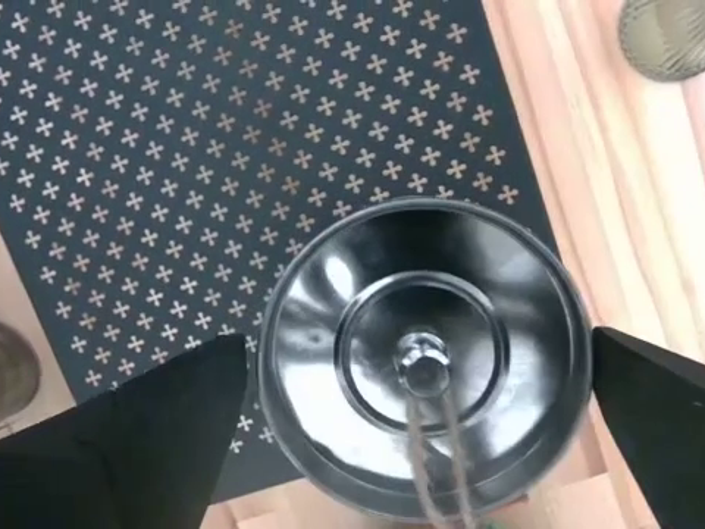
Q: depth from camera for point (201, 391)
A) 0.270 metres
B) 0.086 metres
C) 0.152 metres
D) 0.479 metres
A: B)
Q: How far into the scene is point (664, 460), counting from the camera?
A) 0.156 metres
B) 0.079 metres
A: B)
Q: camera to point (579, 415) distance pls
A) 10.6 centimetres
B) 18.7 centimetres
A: A)
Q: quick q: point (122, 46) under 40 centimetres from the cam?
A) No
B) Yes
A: B)
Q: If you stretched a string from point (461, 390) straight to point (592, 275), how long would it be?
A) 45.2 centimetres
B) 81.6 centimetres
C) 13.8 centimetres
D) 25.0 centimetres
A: D)
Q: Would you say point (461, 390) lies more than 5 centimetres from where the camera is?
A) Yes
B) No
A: A)
